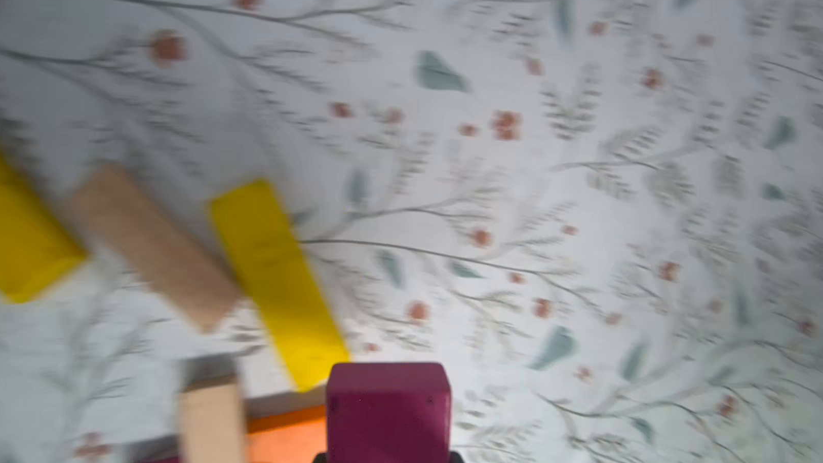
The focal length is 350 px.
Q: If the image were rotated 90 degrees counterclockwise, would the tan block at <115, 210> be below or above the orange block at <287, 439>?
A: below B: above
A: A
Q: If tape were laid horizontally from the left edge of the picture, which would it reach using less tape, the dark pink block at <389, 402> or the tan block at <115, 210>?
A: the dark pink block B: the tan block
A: B
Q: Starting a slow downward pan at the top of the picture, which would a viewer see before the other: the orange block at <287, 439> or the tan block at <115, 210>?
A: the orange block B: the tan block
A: B
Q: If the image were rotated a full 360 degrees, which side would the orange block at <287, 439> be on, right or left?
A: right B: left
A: B
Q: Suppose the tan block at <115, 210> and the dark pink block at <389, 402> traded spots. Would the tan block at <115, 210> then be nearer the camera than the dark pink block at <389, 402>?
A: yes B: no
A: A
